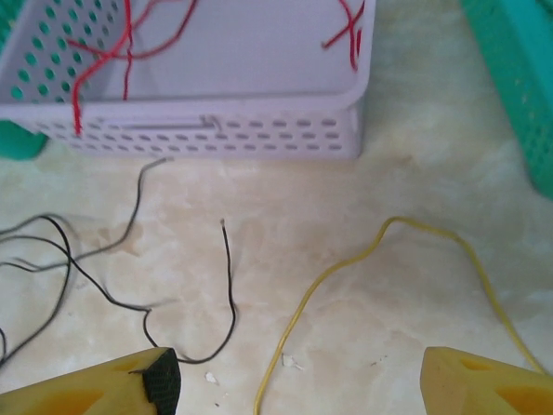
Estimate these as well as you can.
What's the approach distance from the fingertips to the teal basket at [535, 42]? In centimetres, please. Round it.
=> 9
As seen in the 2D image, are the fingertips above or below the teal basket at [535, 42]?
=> below
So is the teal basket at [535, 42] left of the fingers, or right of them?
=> right
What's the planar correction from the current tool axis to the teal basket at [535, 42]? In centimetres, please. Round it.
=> 9 to the right; 8 up
